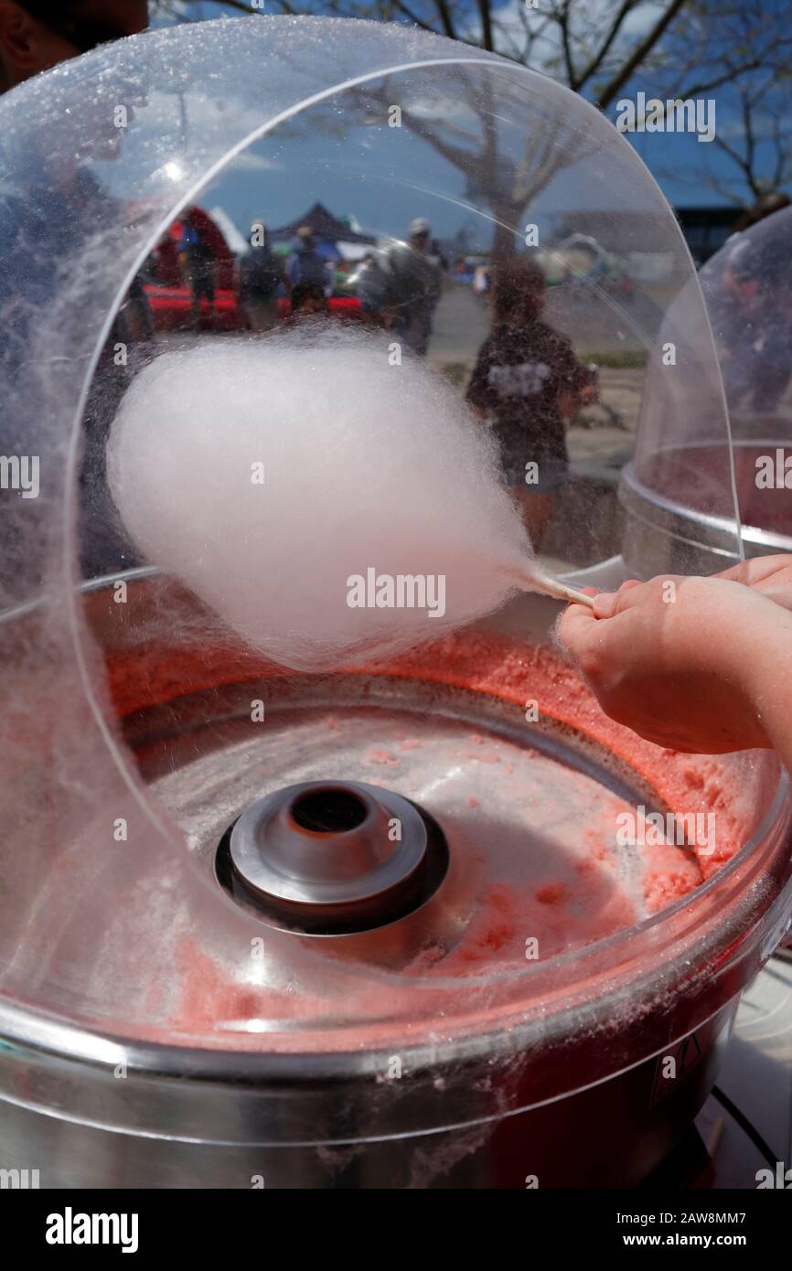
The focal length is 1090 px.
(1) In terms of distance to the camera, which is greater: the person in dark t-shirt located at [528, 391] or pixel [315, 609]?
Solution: The person in dark t-shirt located at [528, 391], it's more distant.
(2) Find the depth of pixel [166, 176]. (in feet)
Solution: It's about 9.5 ft away.
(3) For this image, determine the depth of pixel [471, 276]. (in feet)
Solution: It's 14.3 ft away.
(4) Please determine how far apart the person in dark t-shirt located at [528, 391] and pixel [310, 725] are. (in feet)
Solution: Best guess: 5.4 ft.
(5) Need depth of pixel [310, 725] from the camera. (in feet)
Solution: Roughly 15.0 ft.
